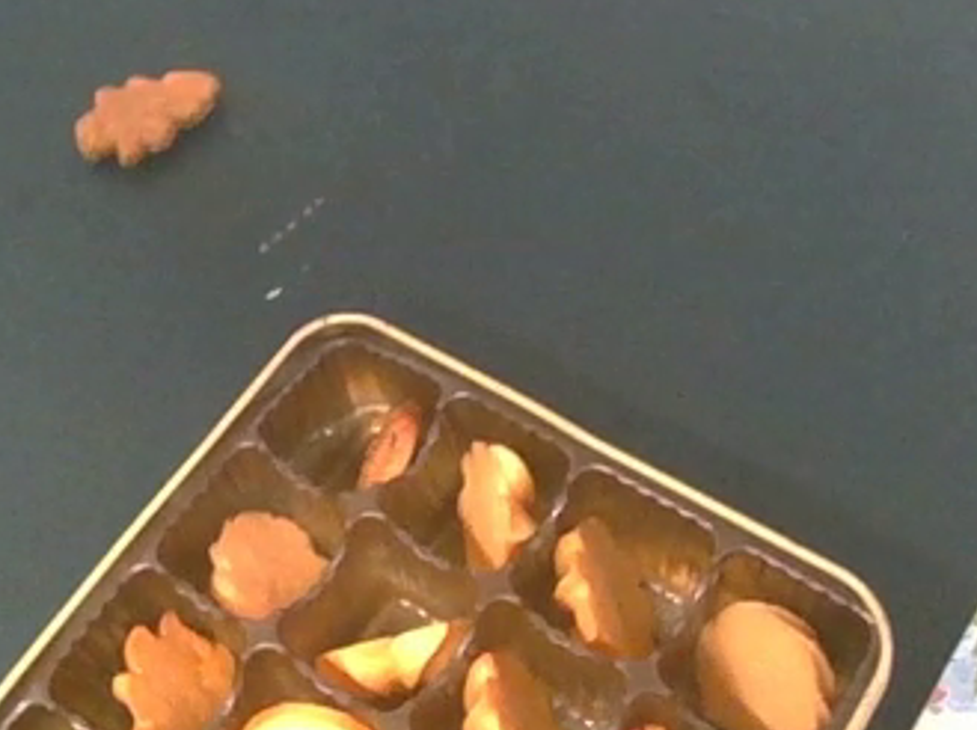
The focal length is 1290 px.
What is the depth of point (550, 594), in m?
0.341
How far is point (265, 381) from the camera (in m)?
0.361
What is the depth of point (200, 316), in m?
0.444
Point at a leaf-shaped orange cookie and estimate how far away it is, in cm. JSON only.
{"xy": [262, 562], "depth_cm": 35.6}
